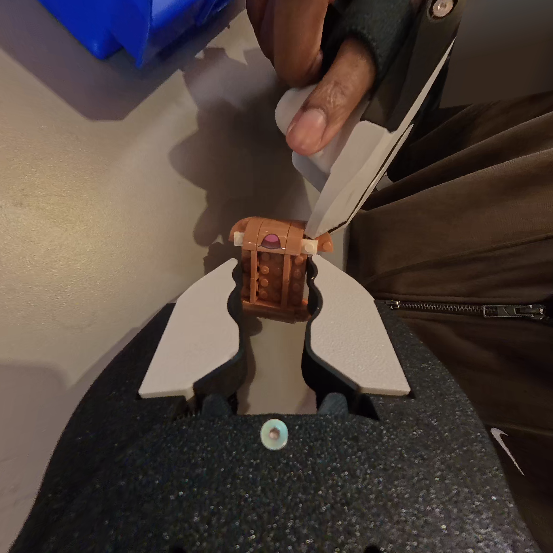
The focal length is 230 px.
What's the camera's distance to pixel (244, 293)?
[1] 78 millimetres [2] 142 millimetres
[2]
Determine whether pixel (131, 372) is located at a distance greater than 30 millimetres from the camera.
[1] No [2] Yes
[2]
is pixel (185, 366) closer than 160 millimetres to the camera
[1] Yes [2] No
[1]
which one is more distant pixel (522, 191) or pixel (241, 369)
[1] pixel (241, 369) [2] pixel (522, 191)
[2]
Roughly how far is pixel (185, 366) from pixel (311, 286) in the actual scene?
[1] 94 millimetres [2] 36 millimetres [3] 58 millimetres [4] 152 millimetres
[3]
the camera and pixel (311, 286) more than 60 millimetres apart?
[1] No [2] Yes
[2]
